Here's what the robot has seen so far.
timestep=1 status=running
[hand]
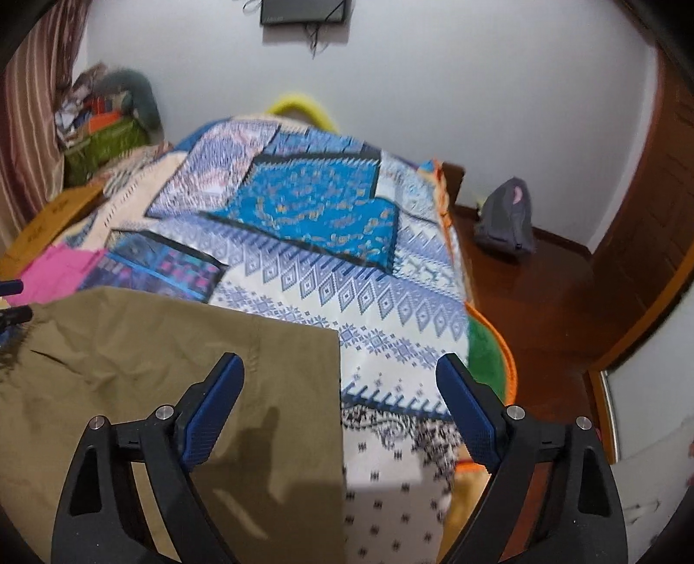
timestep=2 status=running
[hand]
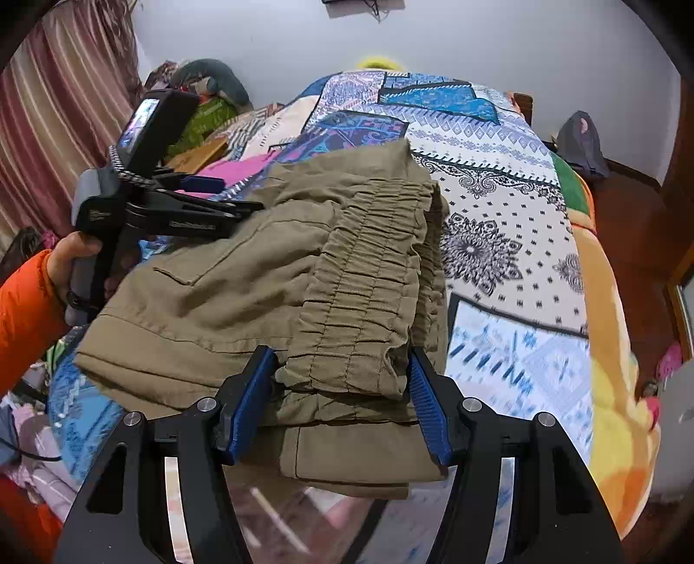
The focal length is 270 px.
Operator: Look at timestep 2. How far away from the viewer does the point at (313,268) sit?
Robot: about 0.143 m
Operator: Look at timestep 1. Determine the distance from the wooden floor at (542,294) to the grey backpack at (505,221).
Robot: about 0.418 m
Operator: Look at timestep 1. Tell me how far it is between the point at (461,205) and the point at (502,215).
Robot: about 0.354 m
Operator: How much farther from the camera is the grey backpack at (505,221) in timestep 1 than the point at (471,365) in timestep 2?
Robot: 0.971 m
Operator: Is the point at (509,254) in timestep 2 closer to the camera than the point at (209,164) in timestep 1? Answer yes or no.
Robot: yes
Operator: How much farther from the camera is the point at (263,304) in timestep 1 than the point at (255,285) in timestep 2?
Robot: 0.094 m
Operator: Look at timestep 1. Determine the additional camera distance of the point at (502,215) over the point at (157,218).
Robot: about 0.735 m
